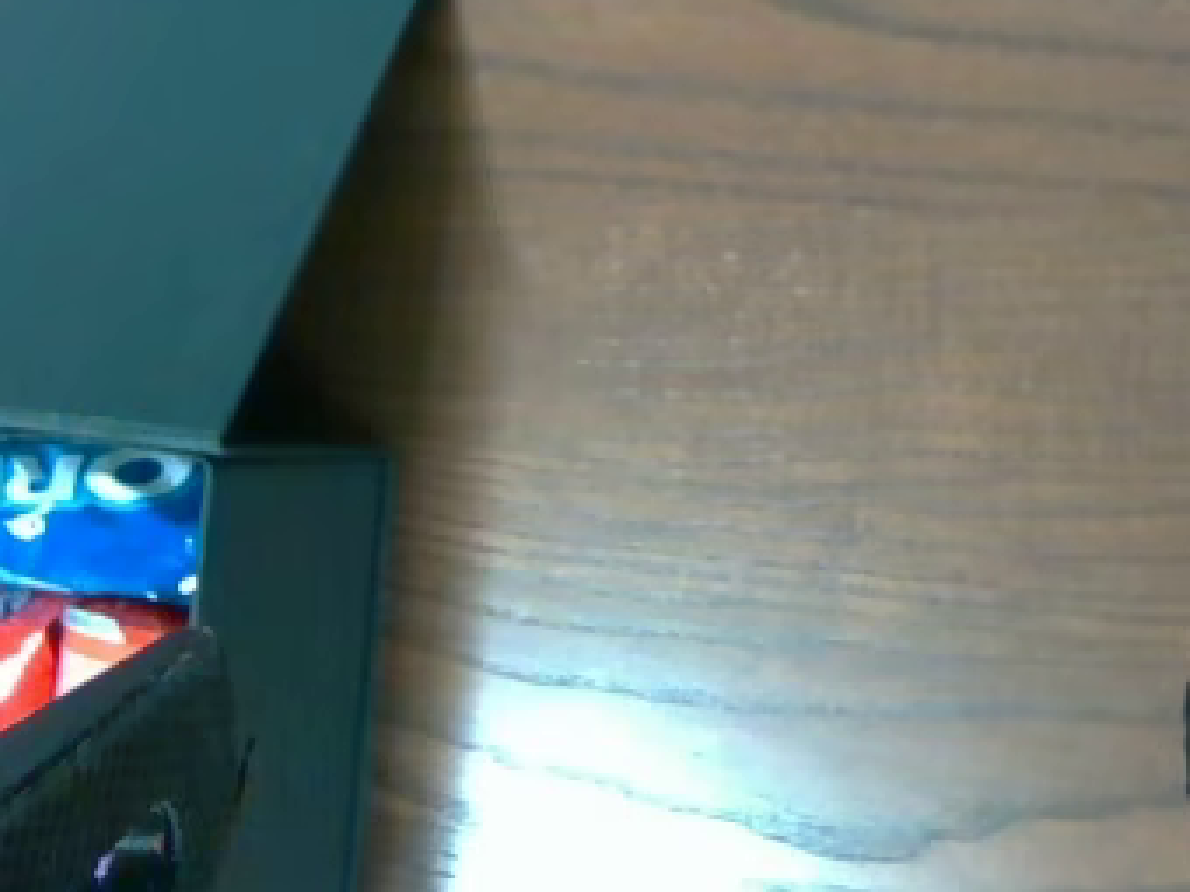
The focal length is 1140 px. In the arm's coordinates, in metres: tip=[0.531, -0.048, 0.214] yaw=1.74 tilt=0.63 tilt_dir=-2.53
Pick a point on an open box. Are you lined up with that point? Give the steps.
Open box: pixel (306, 690)
Going straight down, the gripper lands at: (944, 532)
Error right in the image ~ -0.175 m
Error up in the image ~ -0.048 m
Image right, in the arm's axes = (cos(yaw), sin(yaw)) = (cos(1.74), sin(1.74)) = (-0.168, 0.986)
Image up, in the arm's axes = (-sin(yaw), cos(yaw)) = (-0.986, -0.168)
Move = error right * image right + error up * image up = -0.175 * (-0.168, 0.986) + (-0.048) * (-0.986, -0.168) = (0.077, -0.164) m
Target = tip + move = (0.531, -0.048) + (0.077, -0.164) = (0.608, -0.212) m
Distance to move = sqrt(0.077**2 + (-0.164)**2) = 0.181 m
Lined up (within 0.02 m)? 0.181 >= 0.02, so no
